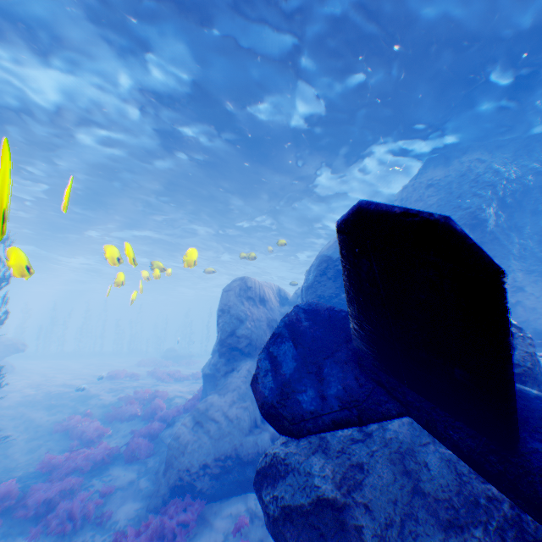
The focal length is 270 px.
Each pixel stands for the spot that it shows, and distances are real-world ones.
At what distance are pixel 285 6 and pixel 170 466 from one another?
14.3 meters

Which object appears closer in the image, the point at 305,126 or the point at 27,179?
the point at 305,126

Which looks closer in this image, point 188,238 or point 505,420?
point 505,420

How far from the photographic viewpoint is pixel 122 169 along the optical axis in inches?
611

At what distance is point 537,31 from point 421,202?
5885mm

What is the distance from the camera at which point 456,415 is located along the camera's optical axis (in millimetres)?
2607

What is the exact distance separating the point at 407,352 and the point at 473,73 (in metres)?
11.8

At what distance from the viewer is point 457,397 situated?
2.32 meters

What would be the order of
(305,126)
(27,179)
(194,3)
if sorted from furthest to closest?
(27,179), (305,126), (194,3)

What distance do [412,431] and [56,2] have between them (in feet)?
45.1

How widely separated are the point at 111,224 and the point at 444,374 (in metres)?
26.8

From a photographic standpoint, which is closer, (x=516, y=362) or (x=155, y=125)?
(x=516, y=362)

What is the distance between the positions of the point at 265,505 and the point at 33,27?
45.5 ft

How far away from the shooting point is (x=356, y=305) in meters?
2.41

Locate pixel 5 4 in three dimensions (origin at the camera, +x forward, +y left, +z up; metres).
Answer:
(7.74, 7.58, 7.61)

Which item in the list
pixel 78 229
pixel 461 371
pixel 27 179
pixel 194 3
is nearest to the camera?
pixel 461 371

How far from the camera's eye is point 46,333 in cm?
4159

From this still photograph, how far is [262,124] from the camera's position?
11930 millimetres

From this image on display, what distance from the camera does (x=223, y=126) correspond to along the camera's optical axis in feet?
39.7

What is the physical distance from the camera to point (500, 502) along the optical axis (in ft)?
10.9

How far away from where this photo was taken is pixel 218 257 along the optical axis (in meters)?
32.8

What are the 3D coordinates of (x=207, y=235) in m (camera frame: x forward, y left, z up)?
(25.53, 6.02, 3.39)

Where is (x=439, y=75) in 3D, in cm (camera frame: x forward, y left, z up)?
(949, -592, 684)
